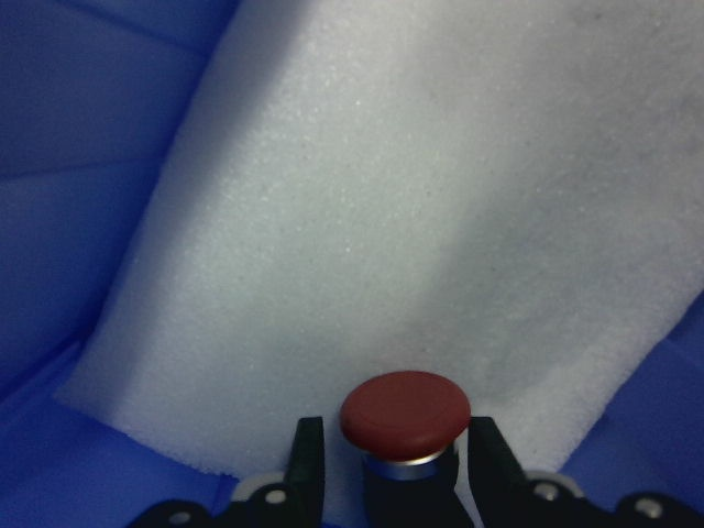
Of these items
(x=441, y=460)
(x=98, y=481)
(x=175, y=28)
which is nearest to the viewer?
(x=175, y=28)

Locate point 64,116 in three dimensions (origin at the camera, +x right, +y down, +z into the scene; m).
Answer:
(-0.053, -0.027, 0.093)

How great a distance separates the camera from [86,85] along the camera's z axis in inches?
3.71

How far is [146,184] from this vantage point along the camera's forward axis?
15.3 cm

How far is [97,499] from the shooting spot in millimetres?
154

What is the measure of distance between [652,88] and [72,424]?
0.691 ft

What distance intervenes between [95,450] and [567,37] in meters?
0.193

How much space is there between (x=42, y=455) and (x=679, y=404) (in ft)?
0.637

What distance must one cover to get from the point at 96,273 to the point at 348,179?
83 millimetres

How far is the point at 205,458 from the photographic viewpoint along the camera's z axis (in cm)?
17.9

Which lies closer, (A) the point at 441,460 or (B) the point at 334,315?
(A) the point at 441,460

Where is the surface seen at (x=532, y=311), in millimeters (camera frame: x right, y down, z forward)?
(58, 15, 166)

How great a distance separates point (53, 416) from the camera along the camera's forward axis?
168 millimetres

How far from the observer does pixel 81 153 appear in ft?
0.351

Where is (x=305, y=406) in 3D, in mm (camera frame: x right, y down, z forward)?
(-17, 48, 174)

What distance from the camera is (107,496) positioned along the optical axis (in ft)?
0.513

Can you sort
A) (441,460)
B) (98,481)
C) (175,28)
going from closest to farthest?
(175,28)
(441,460)
(98,481)

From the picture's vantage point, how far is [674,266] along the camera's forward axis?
16.3 centimetres

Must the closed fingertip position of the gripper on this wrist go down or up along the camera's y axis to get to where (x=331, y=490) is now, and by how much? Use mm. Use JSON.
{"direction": "down", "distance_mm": 23}

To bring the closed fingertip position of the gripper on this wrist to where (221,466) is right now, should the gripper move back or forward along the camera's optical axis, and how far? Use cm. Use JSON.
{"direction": "forward", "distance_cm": 1.9}

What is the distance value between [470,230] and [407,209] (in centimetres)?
2.1

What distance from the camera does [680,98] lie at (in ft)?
0.487

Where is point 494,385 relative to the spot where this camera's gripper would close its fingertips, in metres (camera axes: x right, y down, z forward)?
(0.035, -0.017, 0.013)

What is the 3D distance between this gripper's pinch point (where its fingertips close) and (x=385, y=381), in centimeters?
2.1

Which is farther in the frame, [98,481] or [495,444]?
[98,481]

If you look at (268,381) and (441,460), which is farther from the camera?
(268,381)

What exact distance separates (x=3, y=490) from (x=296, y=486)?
3.47 inches
